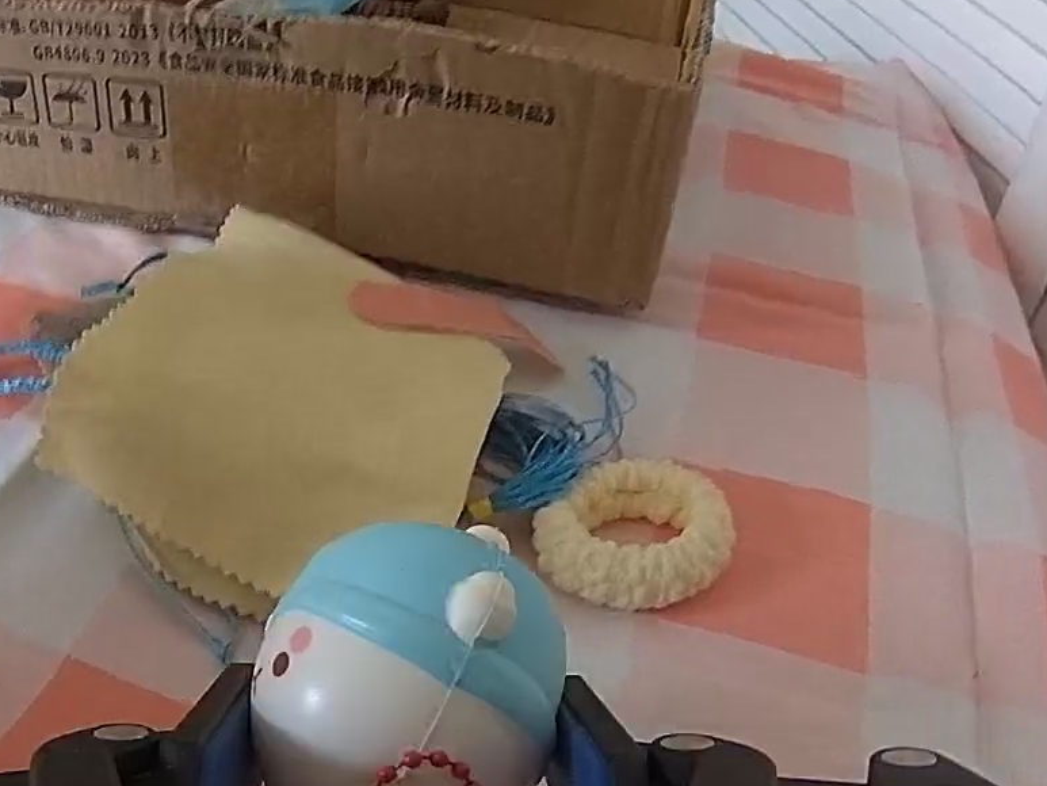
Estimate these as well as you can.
Q1. Suppose the picture is mirrored top-to-bottom. Is the blue-capped white plush toy then to the right or left of the cream scrunchie?
A1. left

Q2. Moving a pointer leftward across the image, is the cream scrunchie reached after the blue-capped white plush toy?
A2. no

